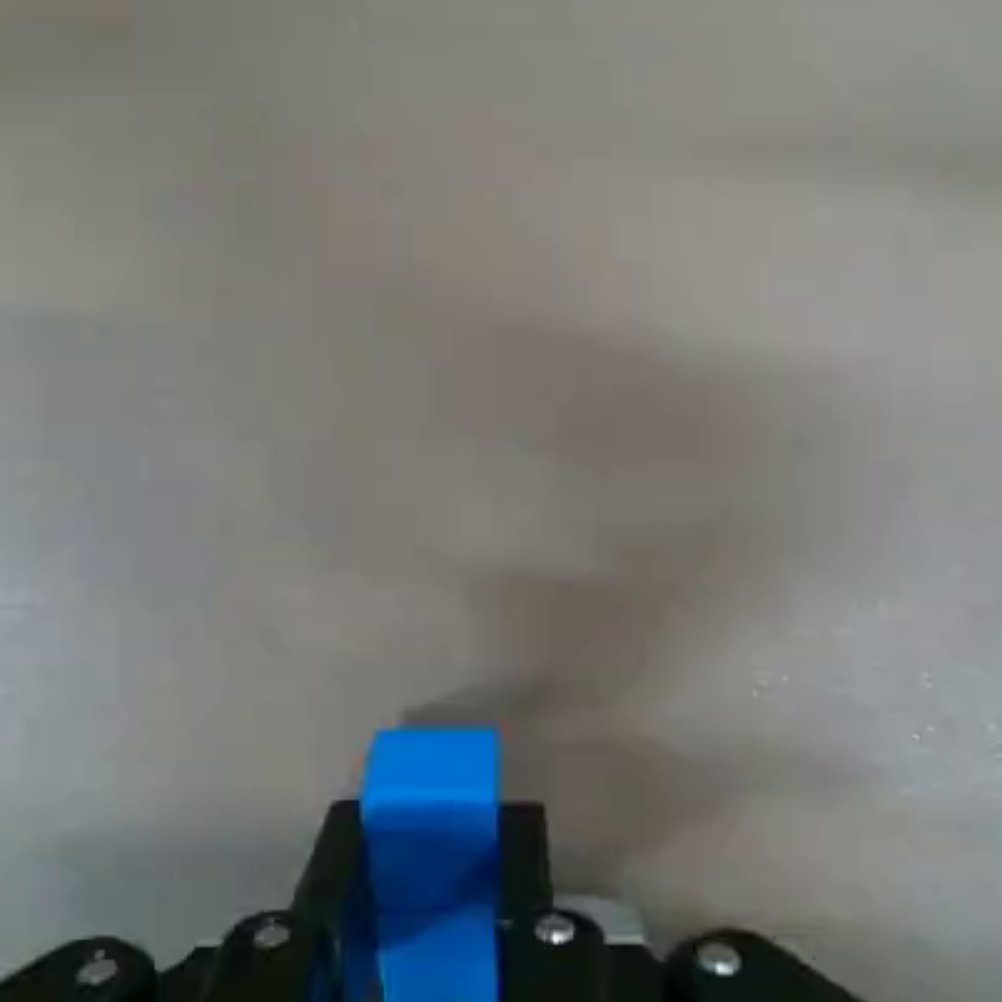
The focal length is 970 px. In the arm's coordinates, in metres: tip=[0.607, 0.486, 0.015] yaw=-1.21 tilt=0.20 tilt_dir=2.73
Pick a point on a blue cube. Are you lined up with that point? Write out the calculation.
Blue cube: pixel (432, 806)
Where the gripper would land: (443, 843)
Gap right in the image ≈ 0.002 m
Gap up in the image ≈ 0.019 m
Image right, in the arm's axes = (cos(yaw), sin(yaw)) = (cos(-1.21), sin(-1.21)) = (0.353, -0.936)
Image up, in the arm's axes = (-sin(yaw), cos(yaw)) = (0.936, 0.353)
Move = gap right × image right + gap up × image up = 0.002 × (0.353, -0.936) + 0.019 × (0.936, 0.353) = (0.018, 0.005) m
New position = tip + move = (0.607, 0.486) + (0.018, 0.005) = (0.625, 0.491) m
Length of the move = √(0.018² + 0.005²) = 0.019 m
Lined up (within 0.02 m)? 0.019 < 0.02, so yes
